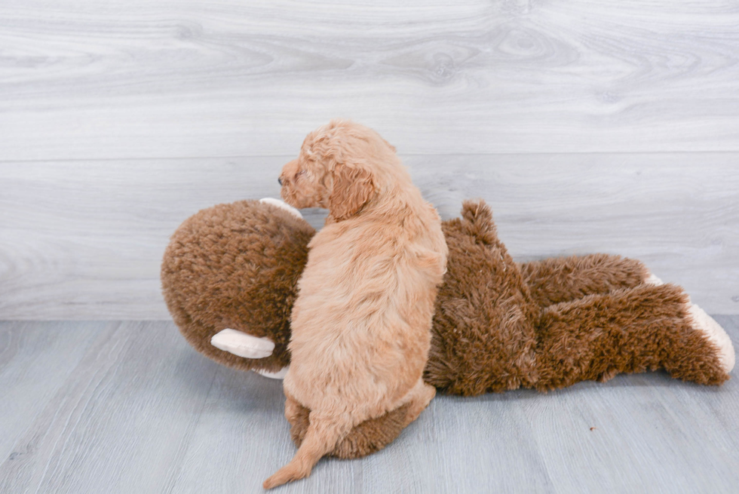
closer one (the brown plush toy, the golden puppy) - the golden puppy
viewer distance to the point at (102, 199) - 829 mm
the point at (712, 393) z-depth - 727 mm
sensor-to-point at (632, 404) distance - 713 mm
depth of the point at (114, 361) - 811 mm
